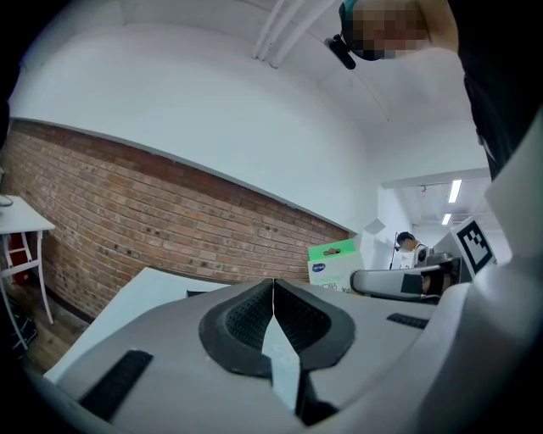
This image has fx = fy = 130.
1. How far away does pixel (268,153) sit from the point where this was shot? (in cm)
82.8cm or so.
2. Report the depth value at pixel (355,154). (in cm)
144.7cm or so.
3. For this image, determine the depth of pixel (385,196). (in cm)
It's roughly 142.6cm from the lens.
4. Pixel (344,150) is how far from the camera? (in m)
Roughly 1.301m from the viewpoint.
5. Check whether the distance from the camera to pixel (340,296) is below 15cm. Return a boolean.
true
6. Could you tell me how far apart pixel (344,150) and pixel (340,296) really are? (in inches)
I get 66.5in.
